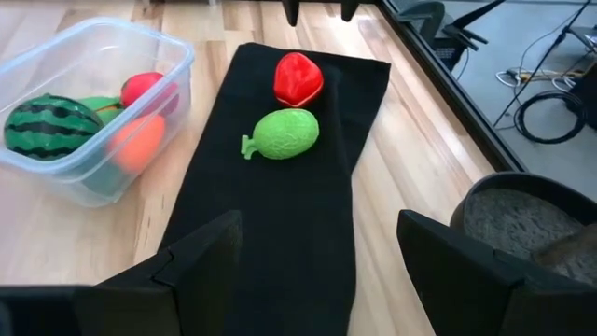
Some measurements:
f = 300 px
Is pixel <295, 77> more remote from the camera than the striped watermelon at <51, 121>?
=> Yes
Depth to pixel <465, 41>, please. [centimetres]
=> 89.4 centimetres
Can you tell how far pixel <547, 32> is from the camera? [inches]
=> 100.1 inches
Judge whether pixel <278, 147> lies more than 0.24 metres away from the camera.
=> Yes
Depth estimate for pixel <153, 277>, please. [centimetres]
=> 6.0 centimetres
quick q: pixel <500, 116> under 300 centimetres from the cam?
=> Yes
